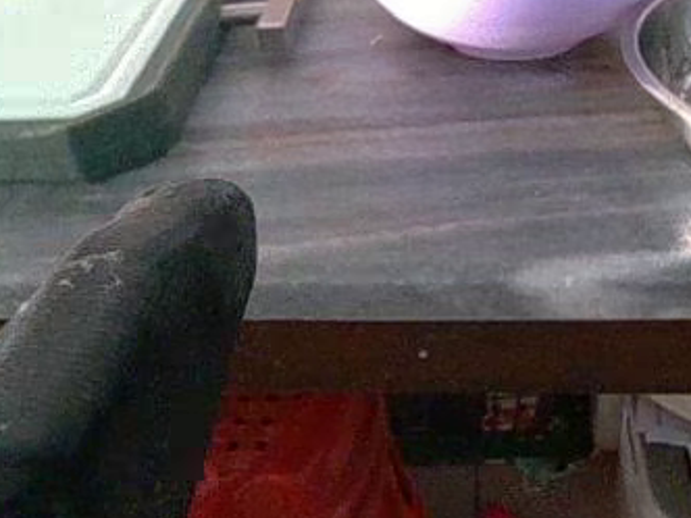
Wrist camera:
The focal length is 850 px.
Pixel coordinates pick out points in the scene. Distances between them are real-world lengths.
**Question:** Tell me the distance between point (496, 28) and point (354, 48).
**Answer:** 72 millimetres

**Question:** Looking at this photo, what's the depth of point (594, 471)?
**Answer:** 972 millimetres

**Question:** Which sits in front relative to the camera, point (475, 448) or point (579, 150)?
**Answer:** point (579, 150)

